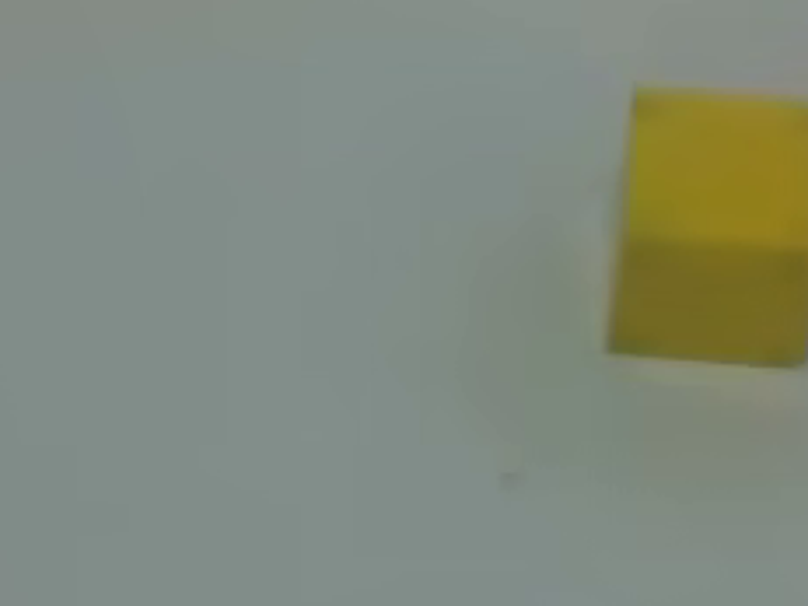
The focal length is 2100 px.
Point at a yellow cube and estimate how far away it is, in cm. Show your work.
Location: (725, 211)
Endpoints: (712, 359), (740, 95)
Apparent span = √((740 - 712)² + (359 - 95)²) = 265 px
True span ≈ 5.4 cm
Depth = focal length × true span / apparent span = 2100 × 5.4 / 265 = 42.8 cm
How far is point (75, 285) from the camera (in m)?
0.45
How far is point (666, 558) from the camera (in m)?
0.40
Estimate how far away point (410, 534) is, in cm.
40.5
